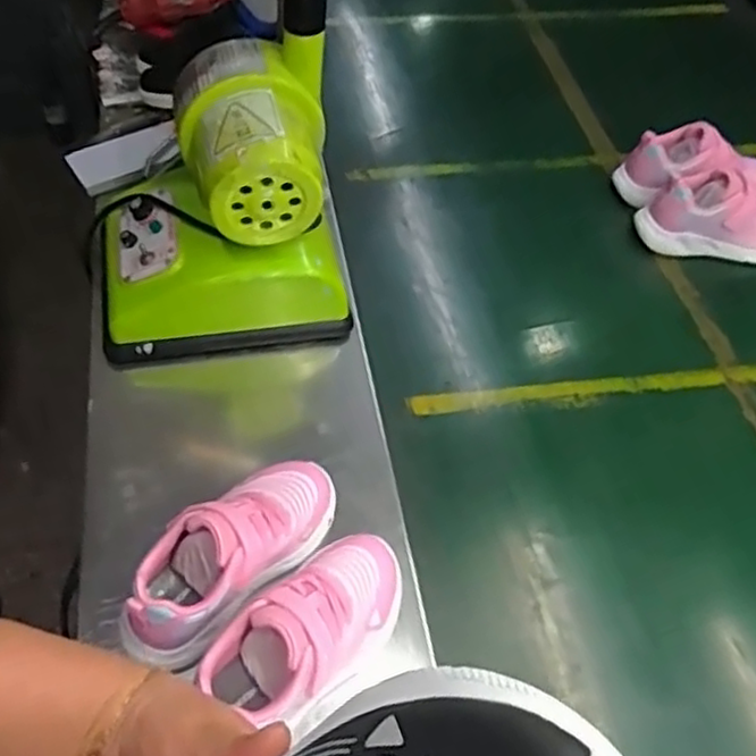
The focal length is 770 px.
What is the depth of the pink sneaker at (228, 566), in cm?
58.1
